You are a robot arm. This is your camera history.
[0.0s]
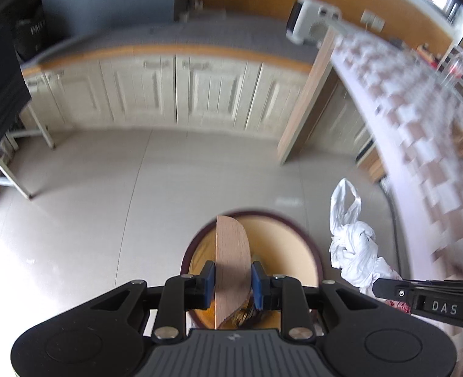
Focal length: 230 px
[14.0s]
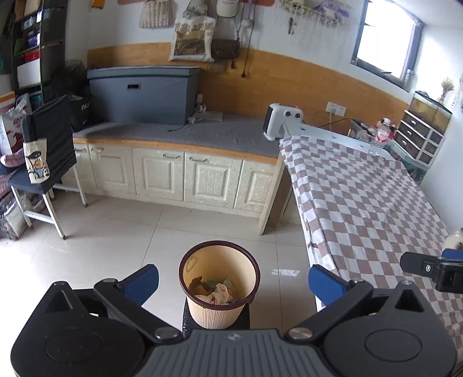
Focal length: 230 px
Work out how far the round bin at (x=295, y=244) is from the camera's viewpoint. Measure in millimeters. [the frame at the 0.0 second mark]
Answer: 405 mm
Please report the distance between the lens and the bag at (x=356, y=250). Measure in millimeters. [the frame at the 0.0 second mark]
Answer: 201 mm
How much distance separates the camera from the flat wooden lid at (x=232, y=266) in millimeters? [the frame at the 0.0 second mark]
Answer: 140 mm
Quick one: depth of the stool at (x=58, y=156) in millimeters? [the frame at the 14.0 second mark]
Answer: 1019 mm
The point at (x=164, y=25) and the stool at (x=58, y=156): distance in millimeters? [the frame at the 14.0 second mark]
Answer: 1144 mm
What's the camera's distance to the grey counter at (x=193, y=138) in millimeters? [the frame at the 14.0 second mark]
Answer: 1281 mm
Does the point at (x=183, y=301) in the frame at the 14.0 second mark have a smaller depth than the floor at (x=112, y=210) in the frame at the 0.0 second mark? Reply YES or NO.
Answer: NO
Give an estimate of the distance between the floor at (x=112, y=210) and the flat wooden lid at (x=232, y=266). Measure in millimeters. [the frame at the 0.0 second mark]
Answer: 894 mm
